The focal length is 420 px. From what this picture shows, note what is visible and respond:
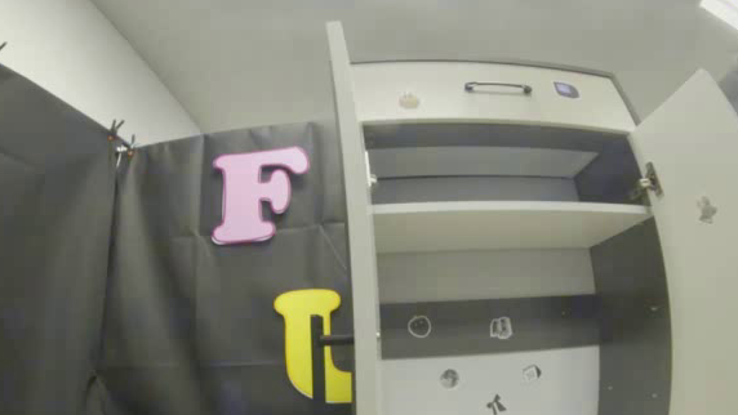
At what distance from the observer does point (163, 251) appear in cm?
97.7

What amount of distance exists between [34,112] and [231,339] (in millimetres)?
896

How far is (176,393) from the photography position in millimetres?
829

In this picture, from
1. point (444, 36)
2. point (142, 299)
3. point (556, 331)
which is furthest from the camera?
point (444, 36)

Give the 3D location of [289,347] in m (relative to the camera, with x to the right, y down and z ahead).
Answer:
(-0.182, 0.369, 0.898)

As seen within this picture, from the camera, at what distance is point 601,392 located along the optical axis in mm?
650

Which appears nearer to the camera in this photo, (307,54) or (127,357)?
(127,357)

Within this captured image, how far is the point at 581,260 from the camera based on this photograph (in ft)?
2.475

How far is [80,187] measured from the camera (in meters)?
0.996

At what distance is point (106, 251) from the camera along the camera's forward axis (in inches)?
38.01

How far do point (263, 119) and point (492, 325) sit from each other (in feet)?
8.050

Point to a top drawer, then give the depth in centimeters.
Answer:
(498, 86), 62.0 centimeters

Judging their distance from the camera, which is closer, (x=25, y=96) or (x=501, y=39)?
(x=25, y=96)

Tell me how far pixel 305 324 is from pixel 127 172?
28.17 inches

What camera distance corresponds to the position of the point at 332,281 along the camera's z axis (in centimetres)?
96.9

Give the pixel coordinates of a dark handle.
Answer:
[334,340]

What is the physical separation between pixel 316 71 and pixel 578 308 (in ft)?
7.019

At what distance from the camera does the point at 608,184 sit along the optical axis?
69.2 cm

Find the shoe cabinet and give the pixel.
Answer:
(499, 226)

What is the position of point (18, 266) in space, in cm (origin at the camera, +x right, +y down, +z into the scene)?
(-79.7, 9.5, 69.7)
